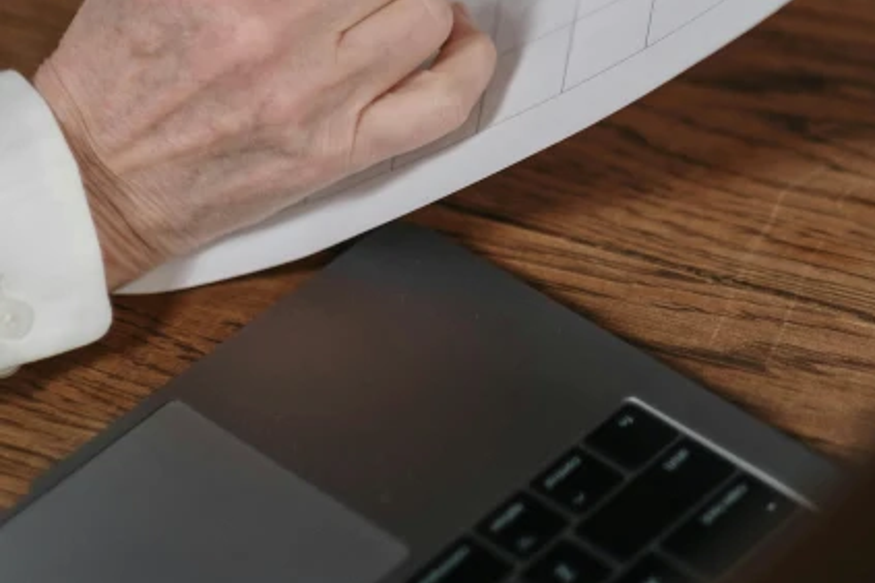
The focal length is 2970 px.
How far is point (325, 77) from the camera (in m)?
0.75
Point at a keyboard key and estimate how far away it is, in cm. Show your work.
Location: (656, 499)
Opposite edges: (590, 542), (718, 455)
Size in pixels = sqrt((718 - 590)^2 + (542 - 455)^2) = 155 px
True size: about 3.5 cm
Distance = focal length * true size / size in pixels = 2970 * 3.5 / 155 = 67.1 cm
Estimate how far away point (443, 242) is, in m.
0.76
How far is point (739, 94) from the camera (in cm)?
80.8
